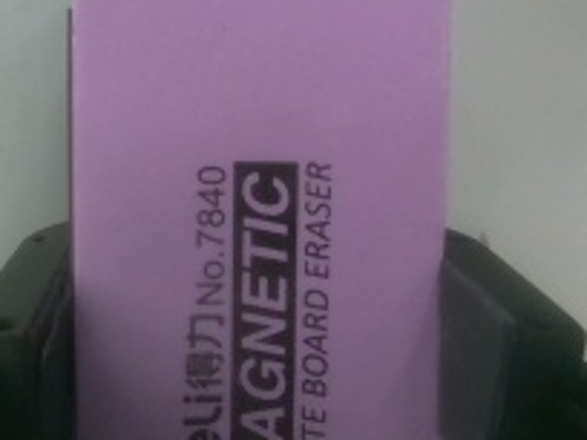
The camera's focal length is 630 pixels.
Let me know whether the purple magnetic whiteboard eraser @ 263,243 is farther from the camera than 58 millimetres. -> Yes.
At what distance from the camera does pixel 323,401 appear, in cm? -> About 8.8 centimetres.
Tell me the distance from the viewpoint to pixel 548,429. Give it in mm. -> About 79 millimetres.
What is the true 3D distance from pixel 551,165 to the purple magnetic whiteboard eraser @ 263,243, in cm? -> About 12.4 centimetres.
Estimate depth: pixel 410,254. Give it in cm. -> About 9.1 centimetres.
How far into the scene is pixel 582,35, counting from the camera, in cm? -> About 19.4 centimetres.
